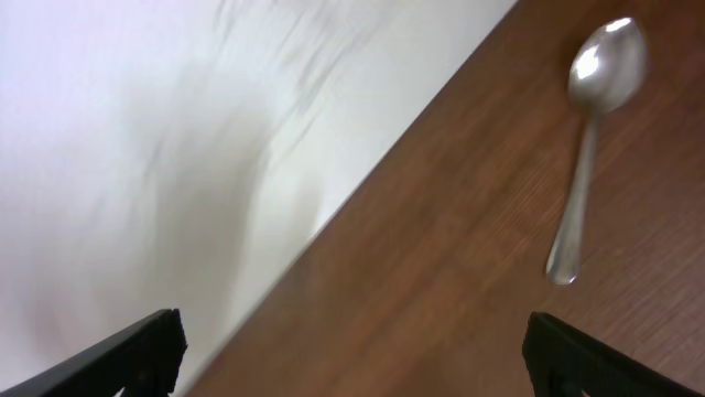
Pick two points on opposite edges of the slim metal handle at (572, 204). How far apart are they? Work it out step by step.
True size ≈ 12.4 cm
Endpoints: (560, 284), (586, 125)
Size in the image = sqrt((586 - 560)^2 + (284 - 125)^2) = 161 px
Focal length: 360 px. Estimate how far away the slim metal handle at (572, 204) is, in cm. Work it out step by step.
Depth = focal length * true size / size in the image = 360 * 12.4 / 161 = 27.7 cm
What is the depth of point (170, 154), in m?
0.41
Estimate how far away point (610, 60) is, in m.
0.27
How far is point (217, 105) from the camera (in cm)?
40.7
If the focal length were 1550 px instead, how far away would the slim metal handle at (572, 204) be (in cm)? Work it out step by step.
Depth = focal length * true size / size in the image = 1550 * 12.4 / 161 = 119.4 cm
